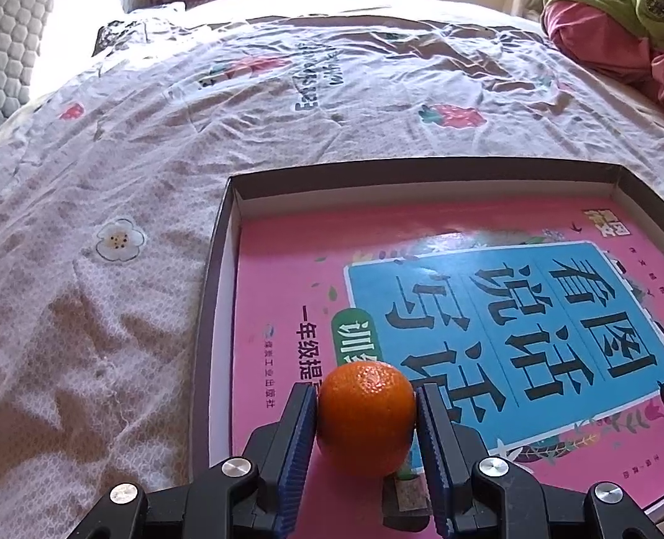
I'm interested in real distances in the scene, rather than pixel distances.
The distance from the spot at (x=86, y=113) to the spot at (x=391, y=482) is five hundred millimetres.
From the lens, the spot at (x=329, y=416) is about one hundred four millimetres away.
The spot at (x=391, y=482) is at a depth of one hundred twenty-two millimetres.
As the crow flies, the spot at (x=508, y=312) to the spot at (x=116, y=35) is one thousand two hundred fourteen millimetres.
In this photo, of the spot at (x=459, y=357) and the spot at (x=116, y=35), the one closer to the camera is the spot at (x=459, y=357).
